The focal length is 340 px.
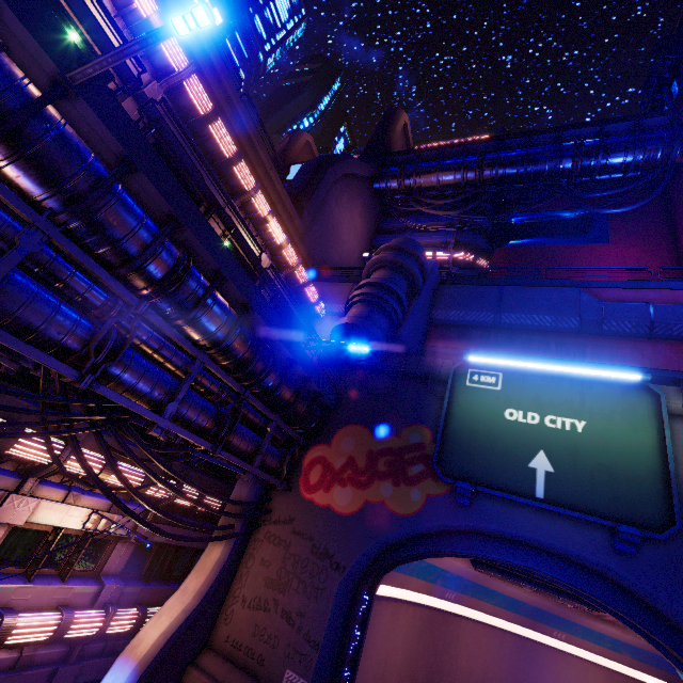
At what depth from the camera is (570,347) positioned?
58.1 ft

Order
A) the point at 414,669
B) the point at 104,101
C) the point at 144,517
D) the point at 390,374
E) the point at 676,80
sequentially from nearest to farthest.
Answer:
the point at 104,101
the point at 144,517
the point at 390,374
the point at 414,669
the point at 676,80

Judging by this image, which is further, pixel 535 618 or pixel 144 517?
pixel 535 618

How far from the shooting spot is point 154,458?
10422mm

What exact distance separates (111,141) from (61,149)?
3.25 ft

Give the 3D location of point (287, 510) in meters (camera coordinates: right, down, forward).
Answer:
(-2.46, 7.73, 15.60)

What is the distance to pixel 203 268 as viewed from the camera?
10453mm

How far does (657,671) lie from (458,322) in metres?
43.3

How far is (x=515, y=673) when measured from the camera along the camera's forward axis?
3005 centimetres

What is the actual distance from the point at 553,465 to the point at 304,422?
10074 millimetres

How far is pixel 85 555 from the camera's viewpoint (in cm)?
1283

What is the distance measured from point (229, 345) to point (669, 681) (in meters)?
53.7

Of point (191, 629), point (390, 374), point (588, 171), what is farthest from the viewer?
point (588, 171)

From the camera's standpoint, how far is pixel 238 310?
39.4 feet

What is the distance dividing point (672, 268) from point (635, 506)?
47.2ft

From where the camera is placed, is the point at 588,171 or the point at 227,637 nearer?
the point at 227,637

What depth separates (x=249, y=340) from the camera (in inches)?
466

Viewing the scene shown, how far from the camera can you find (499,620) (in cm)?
3097

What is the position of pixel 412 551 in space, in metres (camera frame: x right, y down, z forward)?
(3.19, 9.43, 15.35)

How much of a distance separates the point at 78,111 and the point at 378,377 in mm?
14805

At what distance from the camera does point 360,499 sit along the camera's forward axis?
1484 cm

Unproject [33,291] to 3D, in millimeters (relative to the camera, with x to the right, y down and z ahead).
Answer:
(-6388, -1030, 7086)

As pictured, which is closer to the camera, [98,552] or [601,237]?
[98,552]
